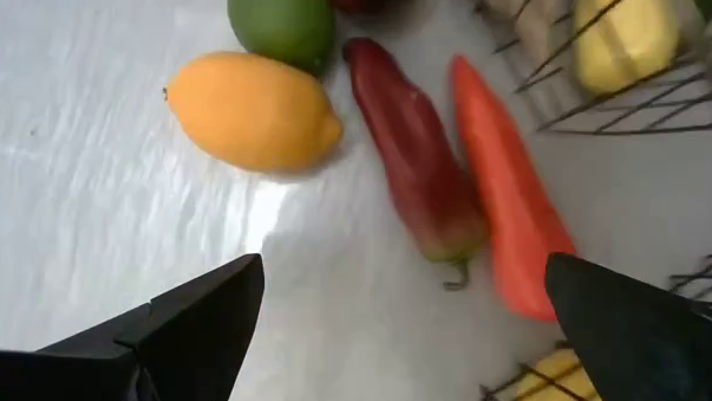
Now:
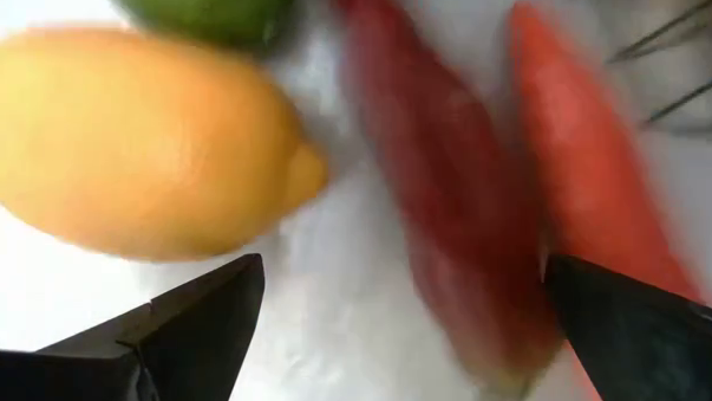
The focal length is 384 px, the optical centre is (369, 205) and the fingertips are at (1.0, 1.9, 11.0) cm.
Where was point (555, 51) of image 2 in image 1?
[476, 81]
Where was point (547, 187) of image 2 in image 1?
[471, 155]
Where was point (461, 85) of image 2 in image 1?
[418, 92]
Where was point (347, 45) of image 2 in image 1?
[356, 74]
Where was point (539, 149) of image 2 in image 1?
[466, 133]
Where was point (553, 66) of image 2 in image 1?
[474, 89]
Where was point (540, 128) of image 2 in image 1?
[466, 122]
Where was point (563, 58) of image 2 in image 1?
[480, 85]
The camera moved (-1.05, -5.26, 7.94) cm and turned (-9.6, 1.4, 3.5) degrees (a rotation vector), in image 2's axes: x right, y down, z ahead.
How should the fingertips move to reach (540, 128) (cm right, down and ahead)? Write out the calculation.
Same point in image 1: (466, 122)
Lens distortion: small
Corrected for the turn = (466, 122) rotated by (9.6, -1.4, -3.5) degrees = (453, 46)
Parallax in x = 453 - 540 = -87 px
Pixels from centre = 453 - 369 = 84 px
Depth = (focal length * move right - pixels from centre * move ahead) / parallax = (384 * (-1.05) - 84 * 7.94) / (-87) = (-403.2 - 666.96) / (-87) = -1070.16 / (-87) = 12.3 cm
Right of the camera = (x - centre x) * depth / focal length = (540 - 369) * 12.3 / 384 = 5.5 cm
Down from the camera = (y - centre y) * depth / focal length = (128 - 205) * 12.3 / 384 = -2.5 cm
From the fingertips = (right, down, depth) - fingertips = (5.5, -2.5, 12.3) - (1.0, 1.9, 11.0) = (4.5, -4.4, 1.3) cm
Between the fingers? no
